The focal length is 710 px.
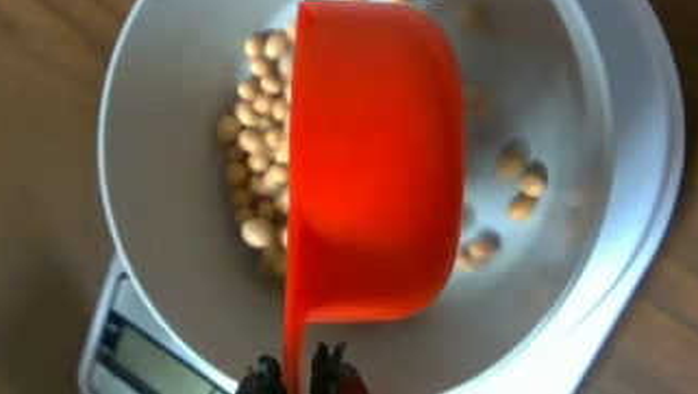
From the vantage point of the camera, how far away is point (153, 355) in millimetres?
253

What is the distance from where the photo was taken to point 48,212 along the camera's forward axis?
28.9cm

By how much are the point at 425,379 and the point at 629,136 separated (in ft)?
0.26

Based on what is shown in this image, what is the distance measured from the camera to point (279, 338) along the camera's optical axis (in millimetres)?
185

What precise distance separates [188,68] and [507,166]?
3.48 inches

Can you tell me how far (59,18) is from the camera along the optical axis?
282mm

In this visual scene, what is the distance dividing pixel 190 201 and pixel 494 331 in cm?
9.0

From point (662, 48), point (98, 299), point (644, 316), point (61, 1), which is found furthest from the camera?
point (61, 1)

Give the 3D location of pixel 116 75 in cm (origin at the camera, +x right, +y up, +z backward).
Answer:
(-5.9, 3.1, -17.3)

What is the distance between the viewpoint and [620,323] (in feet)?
0.71

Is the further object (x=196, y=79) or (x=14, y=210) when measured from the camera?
(x=14, y=210)

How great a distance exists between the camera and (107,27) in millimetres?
274

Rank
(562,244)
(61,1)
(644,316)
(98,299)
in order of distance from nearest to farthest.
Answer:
(562,244) < (644,316) < (98,299) < (61,1)

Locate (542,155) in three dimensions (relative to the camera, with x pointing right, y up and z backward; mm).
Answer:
(46, 10, -176)

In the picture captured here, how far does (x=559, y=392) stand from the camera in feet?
0.66

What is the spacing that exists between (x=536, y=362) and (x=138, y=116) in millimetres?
128

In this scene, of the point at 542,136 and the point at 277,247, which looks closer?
the point at 542,136

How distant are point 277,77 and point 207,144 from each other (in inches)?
1.12

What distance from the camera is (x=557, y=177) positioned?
172 mm

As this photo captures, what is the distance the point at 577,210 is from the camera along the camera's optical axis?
157 mm

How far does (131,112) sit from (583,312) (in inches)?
5.01

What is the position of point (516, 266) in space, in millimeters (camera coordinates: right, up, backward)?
(40, -17, -175)

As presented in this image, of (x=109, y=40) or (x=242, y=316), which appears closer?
(x=242, y=316)
